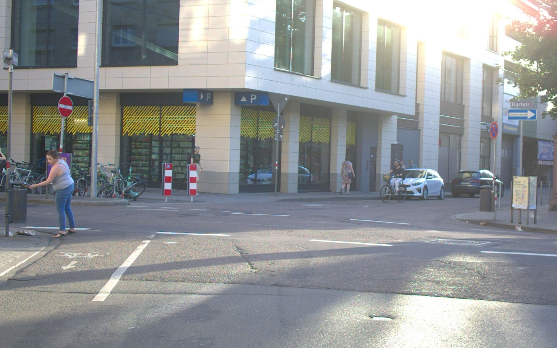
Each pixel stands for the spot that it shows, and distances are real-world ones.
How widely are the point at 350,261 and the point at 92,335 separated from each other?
21.2 feet

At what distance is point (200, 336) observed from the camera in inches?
332

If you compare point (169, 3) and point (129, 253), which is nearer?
point (129, 253)

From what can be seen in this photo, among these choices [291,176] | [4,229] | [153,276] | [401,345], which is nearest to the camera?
[401,345]

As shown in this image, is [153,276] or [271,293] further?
[153,276]

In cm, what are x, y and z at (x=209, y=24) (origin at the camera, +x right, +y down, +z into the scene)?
(-243, -523, 3592)

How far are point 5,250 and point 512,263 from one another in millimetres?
7607

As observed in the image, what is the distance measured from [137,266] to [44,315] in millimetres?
3973

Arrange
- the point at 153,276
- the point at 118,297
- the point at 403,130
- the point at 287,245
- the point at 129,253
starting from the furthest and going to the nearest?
the point at 403,130 → the point at 287,245 → the point at 129,253 → the point at 153,276 → the point at 118,297

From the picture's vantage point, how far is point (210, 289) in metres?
11.4

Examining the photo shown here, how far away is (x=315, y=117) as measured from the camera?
43357 mm

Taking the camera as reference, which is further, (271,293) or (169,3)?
(169,3)

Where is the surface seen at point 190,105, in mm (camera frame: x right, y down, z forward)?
(-3333, -2464, 38275)

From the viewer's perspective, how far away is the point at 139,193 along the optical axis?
31.0 meters

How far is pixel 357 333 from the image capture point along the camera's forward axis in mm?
8785

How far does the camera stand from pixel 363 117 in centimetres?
4783

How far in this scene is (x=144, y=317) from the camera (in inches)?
375

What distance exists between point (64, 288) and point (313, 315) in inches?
126

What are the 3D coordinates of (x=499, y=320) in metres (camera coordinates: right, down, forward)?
(2.27, 1.51, 10.11)

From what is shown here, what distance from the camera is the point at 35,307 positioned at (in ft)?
32.9

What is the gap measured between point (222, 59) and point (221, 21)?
54.0 inches

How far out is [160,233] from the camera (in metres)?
18.4

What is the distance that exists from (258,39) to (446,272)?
74.4ft
